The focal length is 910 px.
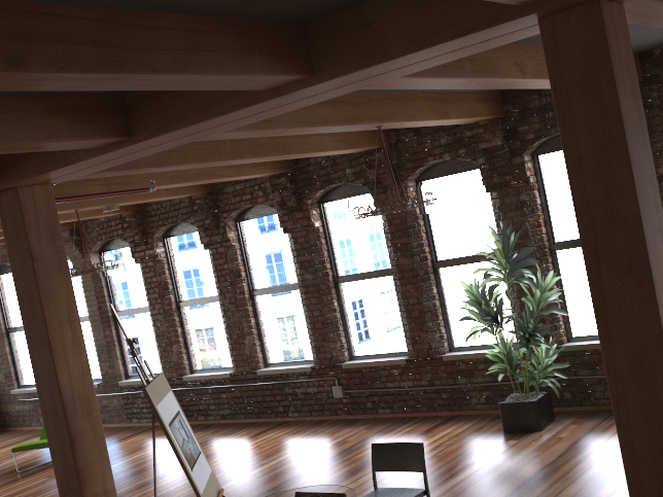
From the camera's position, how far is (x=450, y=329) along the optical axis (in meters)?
10.4

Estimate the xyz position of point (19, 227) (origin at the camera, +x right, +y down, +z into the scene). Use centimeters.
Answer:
(-224, -15, 663)

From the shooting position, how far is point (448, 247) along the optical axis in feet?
33.7

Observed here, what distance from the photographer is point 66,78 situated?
357 centimetres

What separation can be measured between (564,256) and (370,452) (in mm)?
2855

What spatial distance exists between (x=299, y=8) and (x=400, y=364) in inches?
272

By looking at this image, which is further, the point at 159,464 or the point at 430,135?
the point at 159,464

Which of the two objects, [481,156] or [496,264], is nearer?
[496,264]

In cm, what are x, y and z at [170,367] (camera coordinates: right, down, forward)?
(-231, 172, 1319)

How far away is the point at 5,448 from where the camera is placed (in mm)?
14266

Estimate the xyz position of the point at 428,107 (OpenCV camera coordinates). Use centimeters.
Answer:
(88, -127, 821)

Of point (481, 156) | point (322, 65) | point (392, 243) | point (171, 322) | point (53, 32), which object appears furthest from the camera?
point (171, 322)

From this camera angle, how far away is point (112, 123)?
17.9ft

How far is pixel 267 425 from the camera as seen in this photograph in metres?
11.9

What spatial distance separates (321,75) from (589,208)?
1514mm

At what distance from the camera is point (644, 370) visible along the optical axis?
3908 millimetres

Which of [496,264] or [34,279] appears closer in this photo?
[34,279]

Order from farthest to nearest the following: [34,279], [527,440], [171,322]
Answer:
[171,322], [527,440], [34,279]

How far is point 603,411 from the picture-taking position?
9.10 metres

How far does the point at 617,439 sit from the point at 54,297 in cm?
494

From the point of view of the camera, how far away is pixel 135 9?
3772 mm

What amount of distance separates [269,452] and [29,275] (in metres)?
4.51

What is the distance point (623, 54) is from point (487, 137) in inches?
212
